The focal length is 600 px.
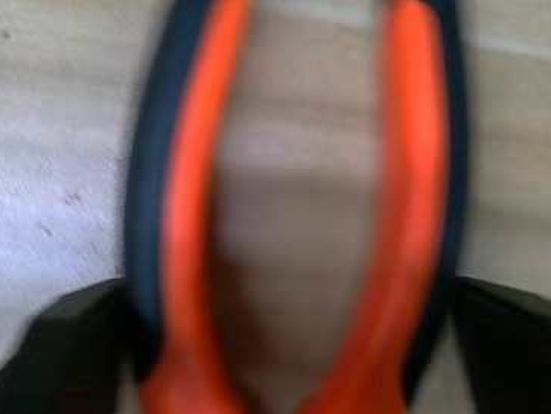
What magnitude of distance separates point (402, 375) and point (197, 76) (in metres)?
0.06

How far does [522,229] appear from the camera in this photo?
0.382ft

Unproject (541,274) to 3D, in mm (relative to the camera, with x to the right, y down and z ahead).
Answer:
(50, 13, 116)

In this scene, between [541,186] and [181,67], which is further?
[541,186]

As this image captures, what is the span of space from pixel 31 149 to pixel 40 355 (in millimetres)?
50

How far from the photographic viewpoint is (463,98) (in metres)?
0.10

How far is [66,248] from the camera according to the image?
0.11 meters

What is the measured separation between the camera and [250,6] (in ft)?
0.37

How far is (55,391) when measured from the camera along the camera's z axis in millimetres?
65

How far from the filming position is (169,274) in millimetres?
88

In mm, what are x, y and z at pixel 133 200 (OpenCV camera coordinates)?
(-21, -1, 89)

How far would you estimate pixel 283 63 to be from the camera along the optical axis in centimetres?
11.2

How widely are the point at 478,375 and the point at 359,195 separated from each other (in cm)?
3.7

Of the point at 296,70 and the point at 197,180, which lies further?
the point at 296,70

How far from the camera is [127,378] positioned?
9.8cm

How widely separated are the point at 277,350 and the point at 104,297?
36mm

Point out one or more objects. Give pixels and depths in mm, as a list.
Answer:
- orange-and-black pliers [394,219]: 101 mm
